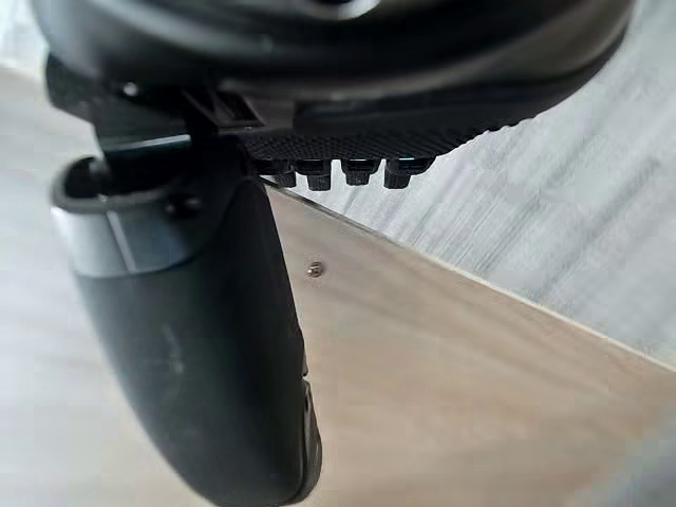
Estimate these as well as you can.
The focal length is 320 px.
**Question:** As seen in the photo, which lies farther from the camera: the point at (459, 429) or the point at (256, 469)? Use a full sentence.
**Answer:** Between the point at (459, 429) and the point at (256, 469), the object deeper in the scene is the point at (459, 429).

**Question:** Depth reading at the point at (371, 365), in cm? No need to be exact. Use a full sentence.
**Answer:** Seen from the camera, the point at (371, 365) lies at a depth of 24 cm.

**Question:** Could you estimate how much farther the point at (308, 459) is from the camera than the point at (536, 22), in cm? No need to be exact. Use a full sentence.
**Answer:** Taking the point at (536, 22) as the reference, the point at (308, 459) is farther away by 5 cm.

